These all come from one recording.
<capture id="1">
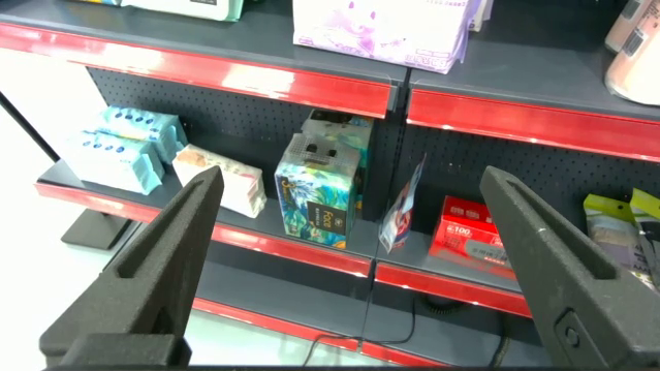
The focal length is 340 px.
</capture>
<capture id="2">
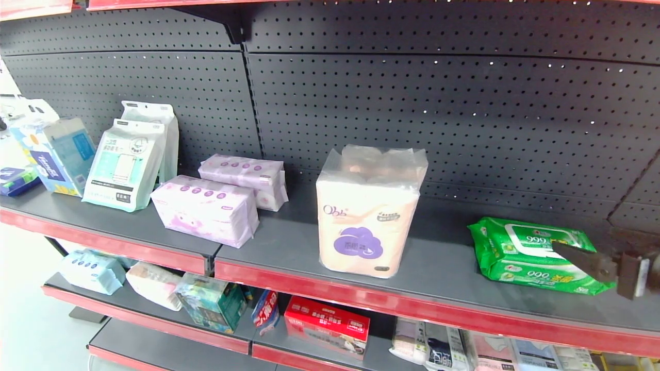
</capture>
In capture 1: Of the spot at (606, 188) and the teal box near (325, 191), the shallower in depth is the teal box near (325, 191).
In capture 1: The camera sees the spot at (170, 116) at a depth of 0.821 m.
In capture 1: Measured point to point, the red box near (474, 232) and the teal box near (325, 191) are 0.275 m apart.
